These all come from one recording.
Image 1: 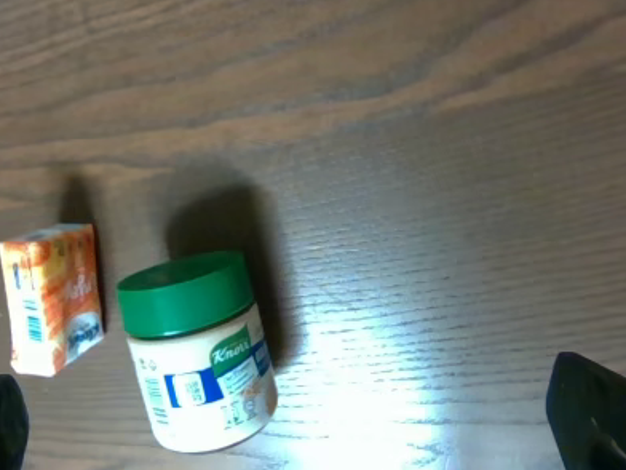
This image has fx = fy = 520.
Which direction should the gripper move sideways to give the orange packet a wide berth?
Right.
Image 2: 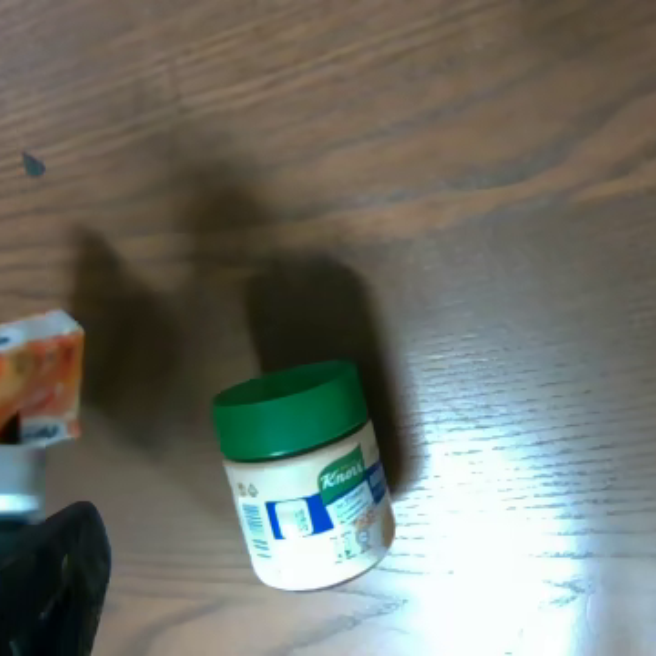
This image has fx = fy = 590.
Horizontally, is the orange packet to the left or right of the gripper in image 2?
Left.
